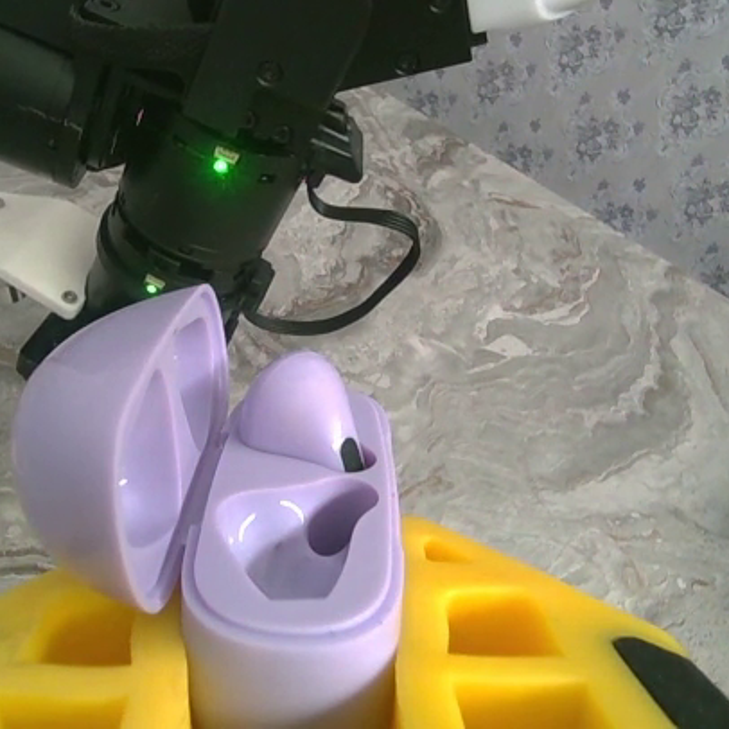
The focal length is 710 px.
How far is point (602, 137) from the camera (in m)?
0.678
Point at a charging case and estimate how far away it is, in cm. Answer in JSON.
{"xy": [142, 491], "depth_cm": 6.9}
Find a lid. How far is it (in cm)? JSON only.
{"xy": [122, 410], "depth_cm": 6.0}
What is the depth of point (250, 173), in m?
0.211
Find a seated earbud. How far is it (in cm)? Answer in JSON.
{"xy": [295, 413], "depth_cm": 7.9}
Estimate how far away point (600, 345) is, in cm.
50.9
